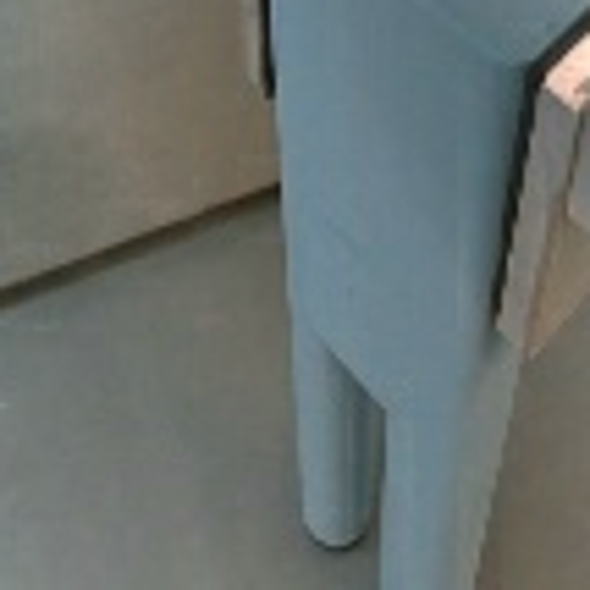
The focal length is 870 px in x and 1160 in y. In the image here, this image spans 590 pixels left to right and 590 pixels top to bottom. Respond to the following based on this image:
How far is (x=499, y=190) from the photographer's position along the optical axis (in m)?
0.117

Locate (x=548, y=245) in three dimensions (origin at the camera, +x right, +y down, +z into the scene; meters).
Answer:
(0.034, -0.005, 0.115)

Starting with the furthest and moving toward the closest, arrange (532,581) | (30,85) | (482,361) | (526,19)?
(30,85)
(532,581)
(482,361)
(526,19)

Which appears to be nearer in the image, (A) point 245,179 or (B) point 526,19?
(B) point 526,19

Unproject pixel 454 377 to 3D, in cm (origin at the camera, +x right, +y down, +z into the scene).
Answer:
(2.7, 1.0, 14.4)

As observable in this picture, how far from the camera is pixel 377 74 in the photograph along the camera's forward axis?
126 millimetres

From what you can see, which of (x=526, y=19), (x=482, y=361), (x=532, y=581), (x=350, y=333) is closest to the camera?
(x=526, y=19)

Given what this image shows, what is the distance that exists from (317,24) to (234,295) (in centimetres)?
16.4

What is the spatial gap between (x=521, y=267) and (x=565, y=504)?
14.0 cm

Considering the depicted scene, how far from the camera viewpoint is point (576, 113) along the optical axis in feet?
0.331

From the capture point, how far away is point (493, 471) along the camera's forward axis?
0.582 feet

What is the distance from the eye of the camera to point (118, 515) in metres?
0.254

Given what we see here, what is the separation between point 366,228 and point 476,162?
33 mm

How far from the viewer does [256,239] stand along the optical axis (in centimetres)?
30.2

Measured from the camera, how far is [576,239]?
0.393 ft

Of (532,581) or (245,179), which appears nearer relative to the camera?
(532,581)

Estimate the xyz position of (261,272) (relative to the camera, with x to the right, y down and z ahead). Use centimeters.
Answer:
(-1.1, -0.5, 29.6)

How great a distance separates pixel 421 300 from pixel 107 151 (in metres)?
0.176

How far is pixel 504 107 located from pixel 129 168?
0.203 meters

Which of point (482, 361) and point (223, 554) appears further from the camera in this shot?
point (223, 554)

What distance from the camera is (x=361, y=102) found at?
0.131 meters

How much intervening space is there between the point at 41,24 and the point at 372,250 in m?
0.176

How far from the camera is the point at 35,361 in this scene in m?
0.283
